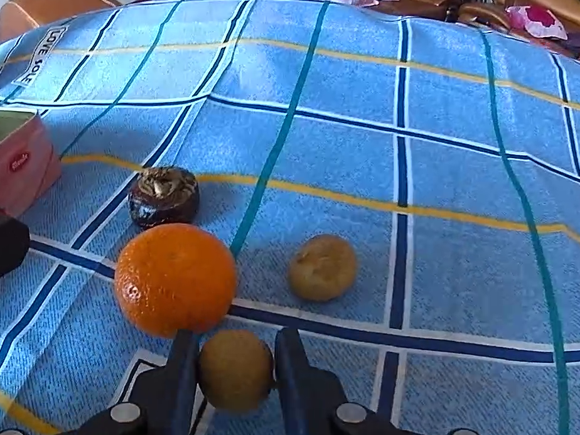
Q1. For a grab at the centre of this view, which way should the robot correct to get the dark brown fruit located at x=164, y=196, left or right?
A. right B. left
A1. B

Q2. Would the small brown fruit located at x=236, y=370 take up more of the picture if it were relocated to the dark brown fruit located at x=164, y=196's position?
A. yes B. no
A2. B

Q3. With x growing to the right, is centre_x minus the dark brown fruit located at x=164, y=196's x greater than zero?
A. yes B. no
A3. A

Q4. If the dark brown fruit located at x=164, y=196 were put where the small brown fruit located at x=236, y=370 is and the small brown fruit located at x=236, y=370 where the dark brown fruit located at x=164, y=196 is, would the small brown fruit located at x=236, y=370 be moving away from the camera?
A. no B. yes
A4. B

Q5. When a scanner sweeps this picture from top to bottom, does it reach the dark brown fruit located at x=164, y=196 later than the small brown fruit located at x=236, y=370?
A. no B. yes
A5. A

